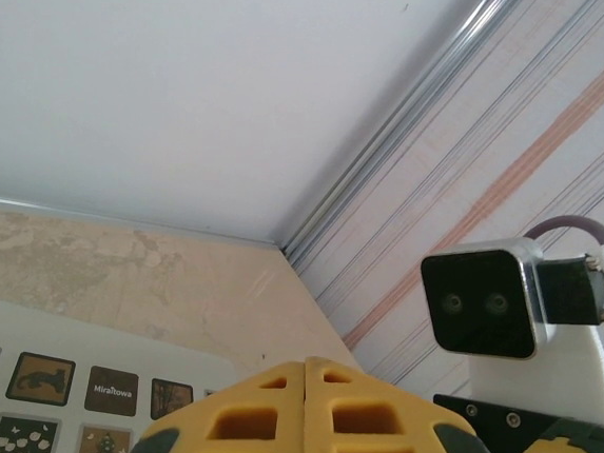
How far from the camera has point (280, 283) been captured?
2.616ft

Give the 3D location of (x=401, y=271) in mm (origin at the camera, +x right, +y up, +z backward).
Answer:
(192, -87, -797)

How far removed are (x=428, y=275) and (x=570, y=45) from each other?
72.3 centimetres

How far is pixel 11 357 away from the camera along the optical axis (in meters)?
0.29

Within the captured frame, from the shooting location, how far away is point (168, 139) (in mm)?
670

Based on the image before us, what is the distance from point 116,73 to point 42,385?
424 millimetres

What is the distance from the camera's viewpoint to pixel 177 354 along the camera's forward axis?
1.285ft

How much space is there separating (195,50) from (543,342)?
0.59 metres

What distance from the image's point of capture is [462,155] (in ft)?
2.49

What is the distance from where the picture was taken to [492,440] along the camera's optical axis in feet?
0.49

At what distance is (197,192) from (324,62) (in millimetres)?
332

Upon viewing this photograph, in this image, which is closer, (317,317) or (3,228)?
(3,228)

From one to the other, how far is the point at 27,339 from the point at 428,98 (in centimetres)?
76.3

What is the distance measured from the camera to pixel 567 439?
0.402ft

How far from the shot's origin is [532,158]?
2.247 feet

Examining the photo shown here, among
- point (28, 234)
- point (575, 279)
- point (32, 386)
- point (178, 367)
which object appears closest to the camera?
point (575, 279)

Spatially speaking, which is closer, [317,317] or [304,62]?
[304,62]

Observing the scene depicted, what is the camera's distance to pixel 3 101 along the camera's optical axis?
1.675 feet

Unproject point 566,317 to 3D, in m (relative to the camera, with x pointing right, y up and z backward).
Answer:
(0.091, -0.031, -0.140)

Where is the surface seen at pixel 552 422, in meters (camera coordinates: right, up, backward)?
(0.085, -0.067, -0.138)

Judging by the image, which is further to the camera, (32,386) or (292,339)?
(292,339)

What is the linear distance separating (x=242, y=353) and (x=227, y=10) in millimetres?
485

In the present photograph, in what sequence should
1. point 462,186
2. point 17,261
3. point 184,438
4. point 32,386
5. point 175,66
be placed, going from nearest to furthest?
1. point 184,438
2. point 32,386
3. point 17,261
4. point 175,66
5. point 462,186
